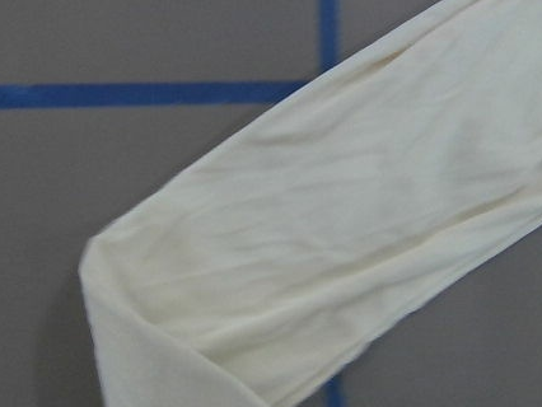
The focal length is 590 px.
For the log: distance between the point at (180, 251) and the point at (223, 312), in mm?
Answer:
35 mm
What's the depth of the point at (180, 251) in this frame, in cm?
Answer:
27.4 cm
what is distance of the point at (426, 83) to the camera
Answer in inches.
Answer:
11.9 in
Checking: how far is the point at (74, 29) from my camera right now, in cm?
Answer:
27.3 cm
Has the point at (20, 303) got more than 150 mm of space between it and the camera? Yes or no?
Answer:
Yes
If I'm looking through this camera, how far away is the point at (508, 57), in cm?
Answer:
31.5 cm
